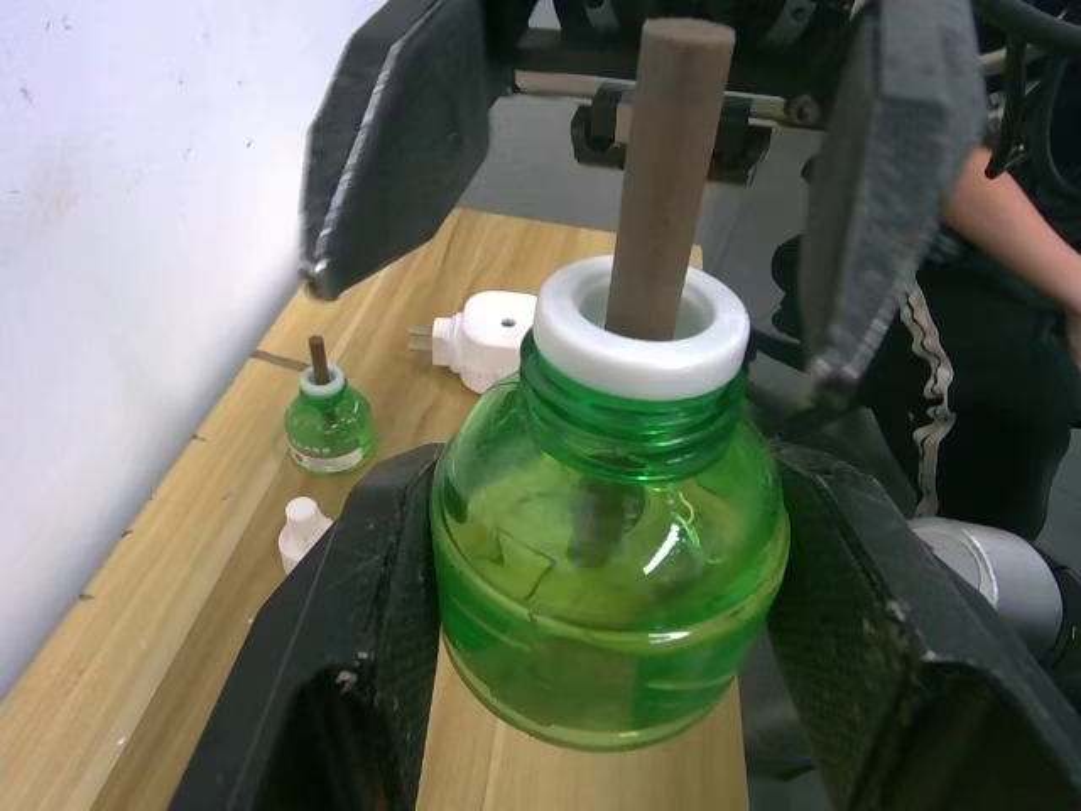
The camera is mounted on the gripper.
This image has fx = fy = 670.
**Question:** Camera distance of the green liquid bottle at pixel <610, 575> (centimetres)?
**Answer:** 6.8 cm

**Question:** Ranking the person at pixel <999, 323> and the white mosquito repellent heater at pixel <492, 333> by distance from the camera, which comes out farther?
**Answer:** the person

**Question:** Tell me how long the green liquid bottle at pixel <610, 575> is, end to end. (in centimetres)
**Answer:** 5.7 cm

**Question:** Measure the width of the green liquid bottle at pixel <610, 575> from the image. (in centimetres)
**Answer:** 3.9 cm

